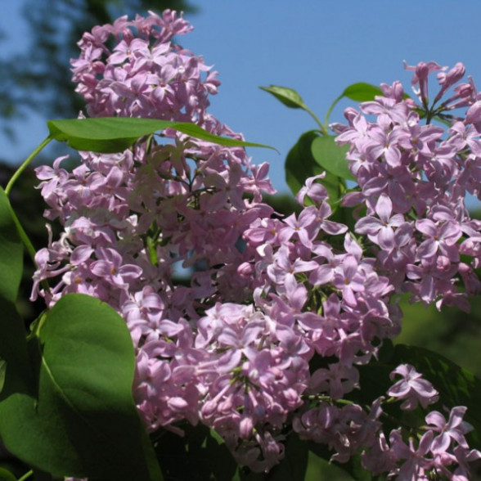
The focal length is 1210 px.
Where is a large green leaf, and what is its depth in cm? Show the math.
Pixel: (125, 133)
Edge pixels: (48, 128), (272, 148)
Apparent size = sqrt((272 - 48)^2 + (148 - 128)^2) = 225 px
Actual size: about 7.2 cm
Depth = focal length * actual size / apparent size = 1210 * 7.2 / 225 = 38.7 cm
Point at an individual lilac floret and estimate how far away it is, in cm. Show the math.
Pixel: (412, 388)
Edge pixels: (393, 371), (432, 403)
Apparent size = sqrt((432 - 393)^2 + (403 - 371)^2) = 50 px
Actual size: about 1.6 cm
Depth = focal length * actual size / apparent size = 1210 * 1.6 / 50 = 38.7 cm
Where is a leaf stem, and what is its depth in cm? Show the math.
Pixel: (26, 164)
Edge pixels: (5, 192), (49, 136)
Apparent size = sqrt((49 - 5)^2 + (192 - 136)^2) = 71 px
Actual size: about 2.4 cm
Depth = focal length * actual size / apparent size = 1210 * 2.4 / 71 = 40.9 cm
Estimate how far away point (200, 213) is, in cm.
40.9
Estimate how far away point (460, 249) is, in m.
0.401
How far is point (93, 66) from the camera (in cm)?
45.9
